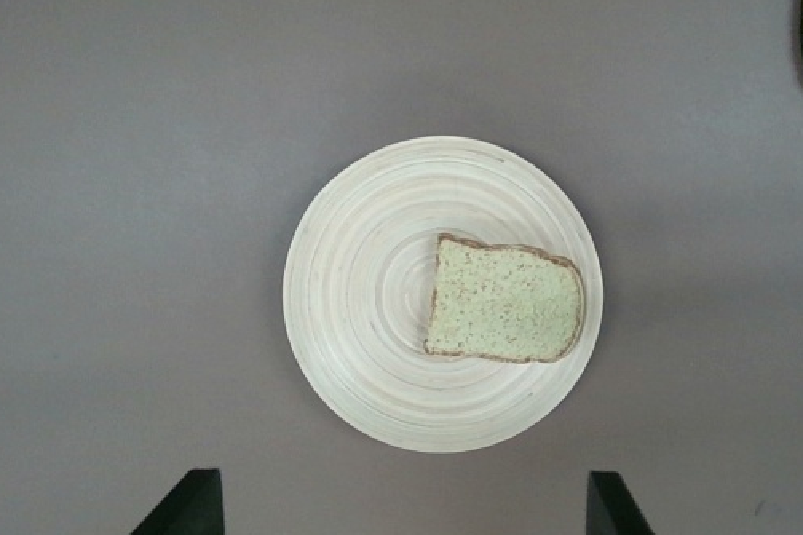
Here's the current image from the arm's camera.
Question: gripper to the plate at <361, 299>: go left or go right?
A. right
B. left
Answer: B

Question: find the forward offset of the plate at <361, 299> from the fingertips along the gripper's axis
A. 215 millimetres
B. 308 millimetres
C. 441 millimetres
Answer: C

